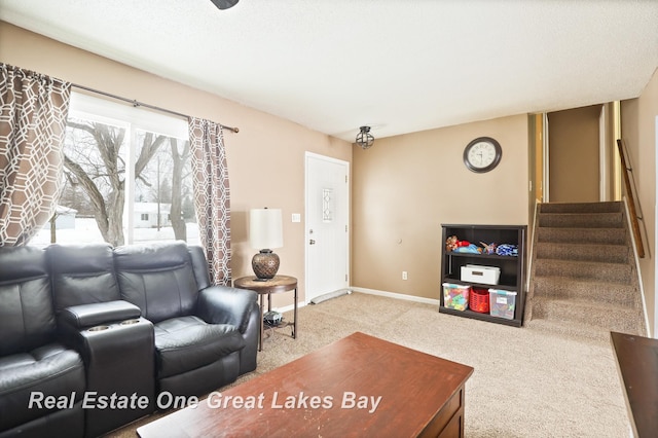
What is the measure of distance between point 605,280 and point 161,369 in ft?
14.7

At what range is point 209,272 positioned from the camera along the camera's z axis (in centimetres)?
305

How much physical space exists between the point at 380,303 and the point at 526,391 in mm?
2354

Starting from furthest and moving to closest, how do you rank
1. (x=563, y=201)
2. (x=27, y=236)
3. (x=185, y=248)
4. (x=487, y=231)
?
(x=563, y=201) → (x=487, y=231) → (x=185, y=248) → (x=27, y=236)

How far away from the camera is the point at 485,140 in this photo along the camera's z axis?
4094 millimetres

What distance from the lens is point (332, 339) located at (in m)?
3.16

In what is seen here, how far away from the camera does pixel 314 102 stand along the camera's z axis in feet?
11.5

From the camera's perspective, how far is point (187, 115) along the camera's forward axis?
3.06 m

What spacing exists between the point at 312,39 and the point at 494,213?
3.08 metres

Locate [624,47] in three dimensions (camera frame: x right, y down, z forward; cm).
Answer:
(216, -125, 235)

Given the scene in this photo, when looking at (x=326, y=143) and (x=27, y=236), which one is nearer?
(x=27, y=236)

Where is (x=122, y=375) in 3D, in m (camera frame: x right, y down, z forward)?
(-1.14, 0.87, 1.78)

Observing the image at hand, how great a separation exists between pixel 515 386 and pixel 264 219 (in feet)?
8.07

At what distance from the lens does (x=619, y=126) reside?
4465 mm

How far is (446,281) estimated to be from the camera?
4.04 m

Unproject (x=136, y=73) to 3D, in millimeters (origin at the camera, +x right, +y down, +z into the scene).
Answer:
(-1647, -1243, 2748)

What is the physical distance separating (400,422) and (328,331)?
2.24 metres

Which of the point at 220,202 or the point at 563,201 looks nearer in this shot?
the point at 220,202

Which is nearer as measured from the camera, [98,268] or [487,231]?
[98,268]

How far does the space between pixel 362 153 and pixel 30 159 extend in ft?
13.3

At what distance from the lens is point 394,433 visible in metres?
1.15

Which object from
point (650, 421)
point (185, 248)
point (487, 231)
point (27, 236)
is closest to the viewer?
point (650, 421)

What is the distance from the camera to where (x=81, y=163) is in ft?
8.28
